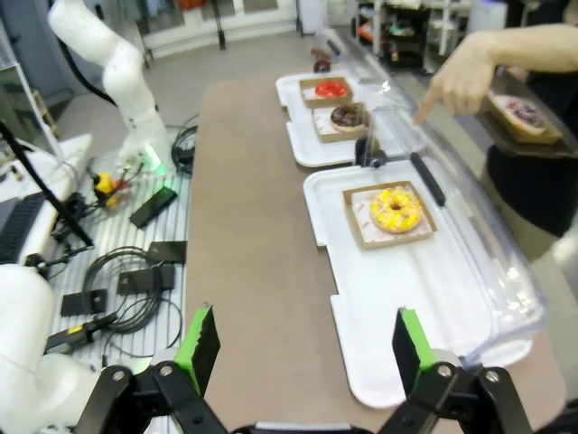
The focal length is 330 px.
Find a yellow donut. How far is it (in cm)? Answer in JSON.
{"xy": [396, 210], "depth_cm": 58.7}
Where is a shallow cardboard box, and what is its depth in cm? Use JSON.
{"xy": [348, 193], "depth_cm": 61.4}
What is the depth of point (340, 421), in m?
0.389
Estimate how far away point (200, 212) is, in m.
0.662
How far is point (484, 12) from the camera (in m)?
2.163
